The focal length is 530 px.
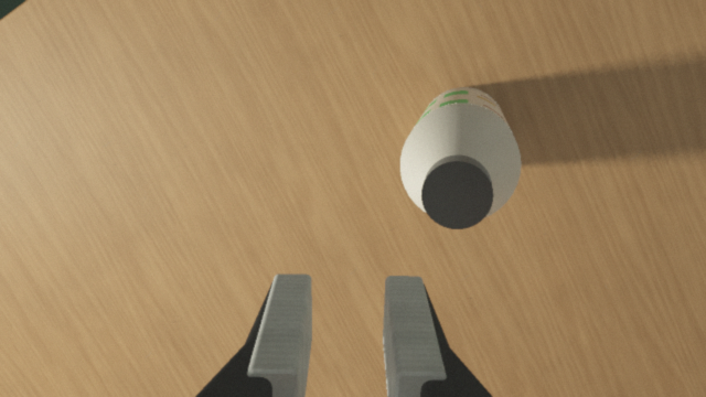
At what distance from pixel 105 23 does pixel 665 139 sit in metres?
0.438

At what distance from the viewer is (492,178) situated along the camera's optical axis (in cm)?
24.4

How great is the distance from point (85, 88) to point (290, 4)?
197 millimetres

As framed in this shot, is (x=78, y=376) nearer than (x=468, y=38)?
No

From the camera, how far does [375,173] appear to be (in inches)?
16.64

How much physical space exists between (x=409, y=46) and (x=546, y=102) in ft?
0.349

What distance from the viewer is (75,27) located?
0.441 metres

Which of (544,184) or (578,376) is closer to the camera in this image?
(544,184)

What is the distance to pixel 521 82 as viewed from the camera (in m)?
0.382

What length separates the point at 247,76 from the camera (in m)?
0.423

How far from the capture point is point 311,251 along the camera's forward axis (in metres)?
0.453

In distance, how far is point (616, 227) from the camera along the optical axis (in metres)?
0.396

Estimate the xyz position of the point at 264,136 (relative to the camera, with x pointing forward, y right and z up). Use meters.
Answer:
(0.434, -0.072, 0.051)

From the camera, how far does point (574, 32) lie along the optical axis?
0.366m

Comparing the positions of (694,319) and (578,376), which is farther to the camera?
(578,376)

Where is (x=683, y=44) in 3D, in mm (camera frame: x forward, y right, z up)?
(354, 220, 103)

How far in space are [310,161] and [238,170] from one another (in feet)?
0.209

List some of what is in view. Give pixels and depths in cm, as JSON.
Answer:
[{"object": "bottle", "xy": [460, 178], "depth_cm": 22.2}]
